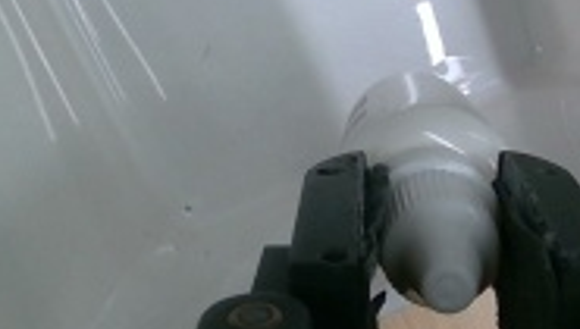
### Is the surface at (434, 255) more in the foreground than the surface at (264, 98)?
Yes.

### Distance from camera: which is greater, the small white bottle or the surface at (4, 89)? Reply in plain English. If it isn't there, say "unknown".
Probably the surface at (4, 89).

